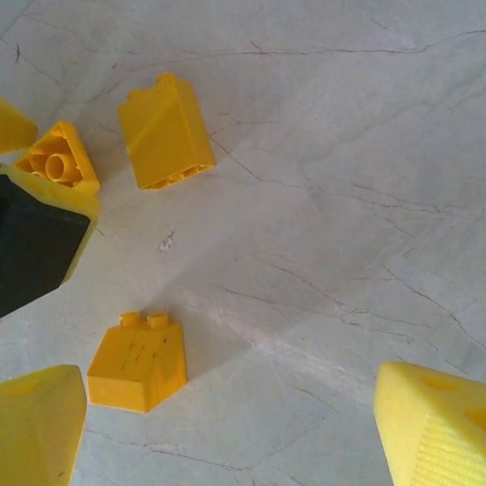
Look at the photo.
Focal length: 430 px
From the jaws, how far left or right is the yellow-orange lego at pixel <136, 369>?

left by 3.6 centimeters

Teleop check — nudging the hand 9 centimeters forward, would it still be short of the yellow-orange lego at pixel <136, 369>? True or false?

false

